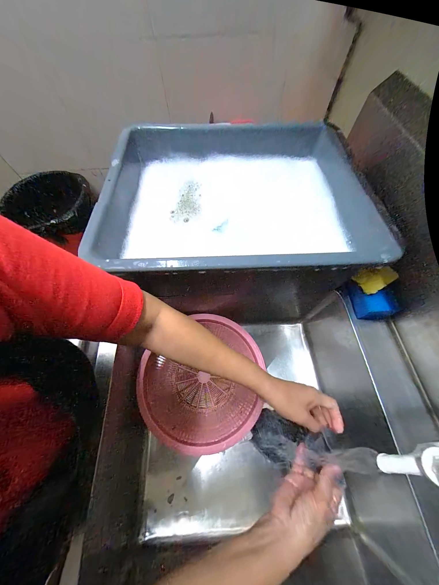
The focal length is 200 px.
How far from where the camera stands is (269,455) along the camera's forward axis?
0.52 m

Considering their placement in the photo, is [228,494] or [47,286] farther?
[228,494]

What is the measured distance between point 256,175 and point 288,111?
1.856 ft

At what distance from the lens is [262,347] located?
679 millimetres

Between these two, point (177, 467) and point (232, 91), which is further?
point (232, 91)

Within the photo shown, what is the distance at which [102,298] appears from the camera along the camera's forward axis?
21.3cm

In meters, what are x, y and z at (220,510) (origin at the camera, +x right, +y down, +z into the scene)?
(0.002, 0.520, 0.474)

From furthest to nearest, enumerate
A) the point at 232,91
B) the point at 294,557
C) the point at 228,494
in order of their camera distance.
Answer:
the point at 232,91 → the point at 228,494 → the point at 294,557

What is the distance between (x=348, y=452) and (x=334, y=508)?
367mm

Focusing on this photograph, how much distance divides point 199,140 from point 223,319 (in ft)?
1.68

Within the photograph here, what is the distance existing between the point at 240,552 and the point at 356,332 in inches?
16.69

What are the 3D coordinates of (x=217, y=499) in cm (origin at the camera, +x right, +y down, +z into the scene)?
(-0.6, 51.0, 49.0)

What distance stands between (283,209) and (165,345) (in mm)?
604

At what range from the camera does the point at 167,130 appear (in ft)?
1.73

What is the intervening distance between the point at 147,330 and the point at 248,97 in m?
0.91

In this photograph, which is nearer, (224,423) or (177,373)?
(224,423)

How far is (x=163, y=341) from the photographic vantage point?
0.933ft

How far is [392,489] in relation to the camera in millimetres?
475

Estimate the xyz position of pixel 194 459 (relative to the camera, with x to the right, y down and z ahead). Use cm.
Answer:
(-7.0, 45.5, 54.3)

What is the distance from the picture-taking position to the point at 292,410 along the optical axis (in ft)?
1.05

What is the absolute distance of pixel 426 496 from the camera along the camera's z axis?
420 millimetres

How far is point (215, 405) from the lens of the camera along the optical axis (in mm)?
580

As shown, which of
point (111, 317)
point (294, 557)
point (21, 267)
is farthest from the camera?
point (294, 557)
